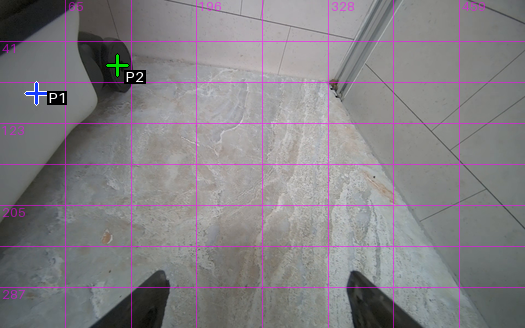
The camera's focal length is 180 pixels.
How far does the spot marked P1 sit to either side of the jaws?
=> Left: 15.7 cm.
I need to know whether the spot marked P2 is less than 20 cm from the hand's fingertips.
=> No.
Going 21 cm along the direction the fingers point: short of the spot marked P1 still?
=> No.
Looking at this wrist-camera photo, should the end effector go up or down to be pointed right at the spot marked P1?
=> Up.
